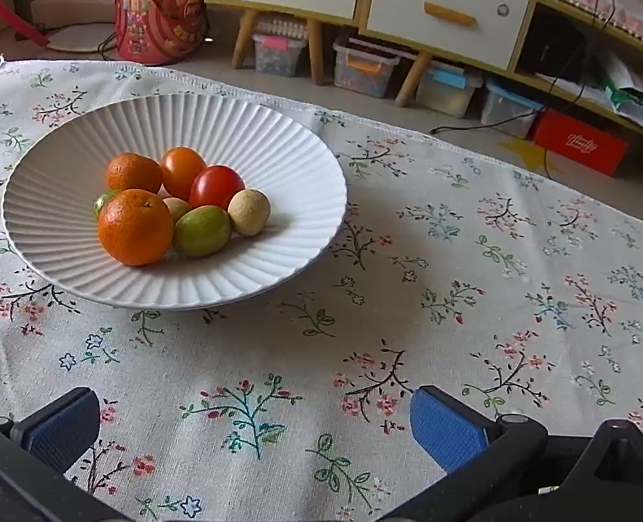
Taking the spot at pixel (x=200, y=277) as the reference, the spot at pixel (x=599, y=238) is farther away by 16.3 cm.
Measured point to point, the spot at pixel (x=149, y=465) and the spot at pixel (x=255, y=156) are 21.6 cm apart.
Between the spot at pixel (x=521, y=212) and the spot at pixel (x=119, y=54), the greater distance from the camera belongs to the spot at pixel (x=119, y=54).
The spot at pixel (x=149, y=465) is at a depth of 19.3 cm.
The distance between the lens and the spot at pixel (x=255, y=156) is 32.9 cm.
